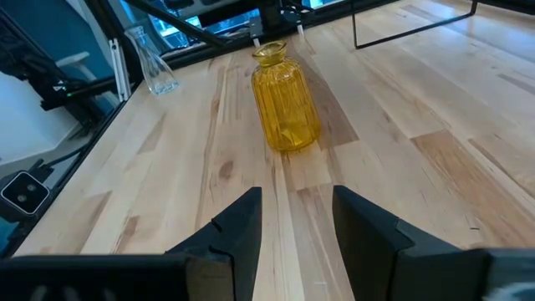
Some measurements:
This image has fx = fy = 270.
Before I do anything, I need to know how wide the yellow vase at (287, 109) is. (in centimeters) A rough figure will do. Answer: About 6 centimeters.
